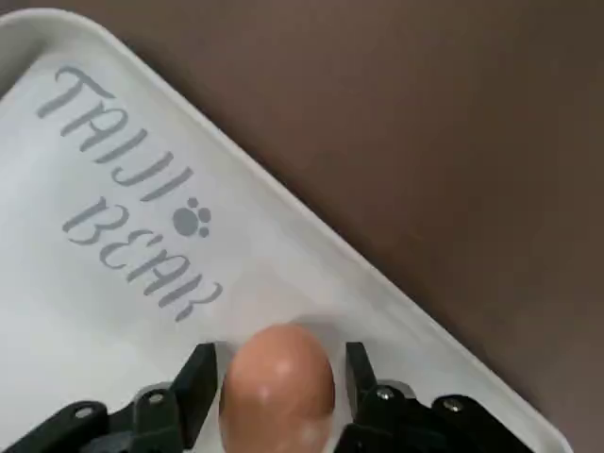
Q: What is the separation between the fingertips and the egg seen at (277, 381)? Roughly is fine.
A: 3 centimeters
